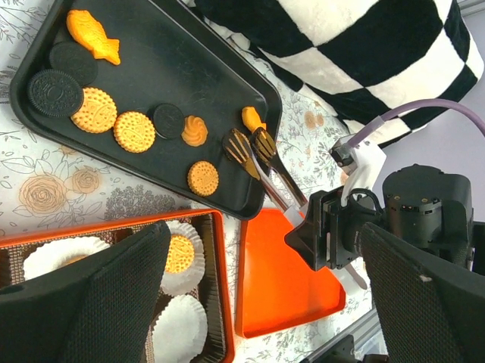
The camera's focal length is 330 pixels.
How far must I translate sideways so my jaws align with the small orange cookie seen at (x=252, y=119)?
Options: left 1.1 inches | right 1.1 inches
left 1.1 inches
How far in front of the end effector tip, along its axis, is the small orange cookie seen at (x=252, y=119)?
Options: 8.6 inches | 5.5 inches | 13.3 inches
13.3 inches
